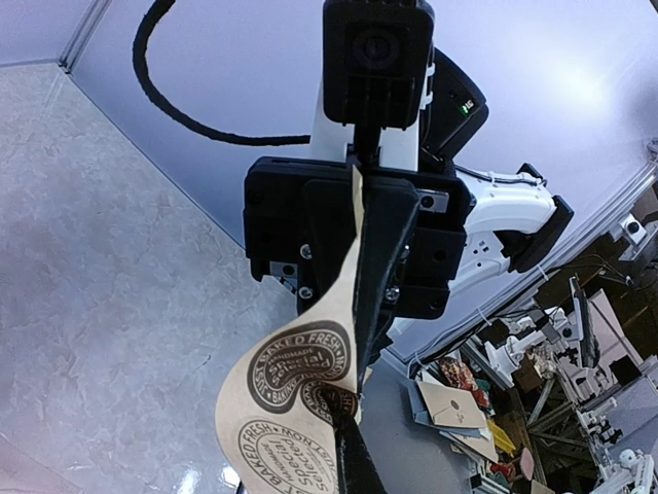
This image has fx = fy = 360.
depth separation point [371, 55] to point [113, 267] (mm): 287
depth at point [451, 430] (mm): 668
point [129, 151] observed depth (mm): 551
point [631, 330] z distance from camera (mm): 3298
depth reading for point [239, 58] (mm): 564
